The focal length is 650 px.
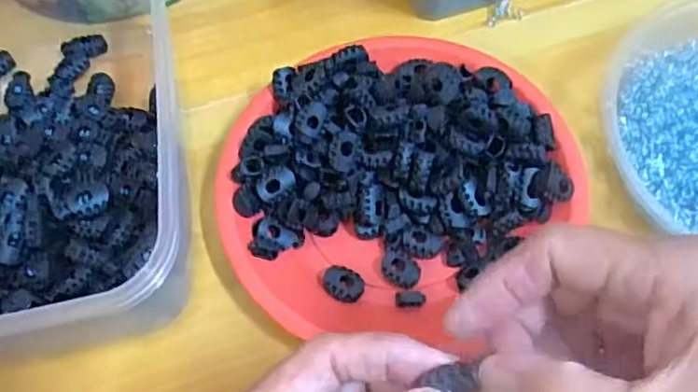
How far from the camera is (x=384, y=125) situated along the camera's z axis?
35.6 centimetres

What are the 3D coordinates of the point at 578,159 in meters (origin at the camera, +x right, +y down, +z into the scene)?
(0.125, -0.020, 0.354)

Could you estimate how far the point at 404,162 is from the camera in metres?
0.352

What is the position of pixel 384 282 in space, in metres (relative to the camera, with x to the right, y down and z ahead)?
(0.020, 0.047, 0.353)

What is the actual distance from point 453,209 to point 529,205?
0.040m

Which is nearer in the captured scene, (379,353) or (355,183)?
(379,353)

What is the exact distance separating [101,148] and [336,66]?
0.477ft

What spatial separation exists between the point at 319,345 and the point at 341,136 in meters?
0.156

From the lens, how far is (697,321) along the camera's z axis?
0.179m

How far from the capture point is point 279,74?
0.382 metres

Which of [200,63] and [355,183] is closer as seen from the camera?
[355,183]

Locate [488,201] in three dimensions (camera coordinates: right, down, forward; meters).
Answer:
(0.074, 0.003, 0.347)

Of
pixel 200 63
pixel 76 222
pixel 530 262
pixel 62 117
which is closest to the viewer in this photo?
pixel 530 262

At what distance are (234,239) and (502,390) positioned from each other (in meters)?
0.183

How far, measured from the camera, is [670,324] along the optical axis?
18.4 centimetres

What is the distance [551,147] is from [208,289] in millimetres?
203

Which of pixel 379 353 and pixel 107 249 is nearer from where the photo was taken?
pixel 379 353

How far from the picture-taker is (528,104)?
1.229ft

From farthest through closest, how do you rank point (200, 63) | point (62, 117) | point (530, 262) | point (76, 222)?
point (200, 63) → point (62, 117) → point (76, 222) → point (530, 262)

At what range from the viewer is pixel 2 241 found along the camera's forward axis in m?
0.341

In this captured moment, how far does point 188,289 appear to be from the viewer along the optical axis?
1.156 ft

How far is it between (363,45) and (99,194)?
175 mm

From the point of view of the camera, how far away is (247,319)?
1.162 ft
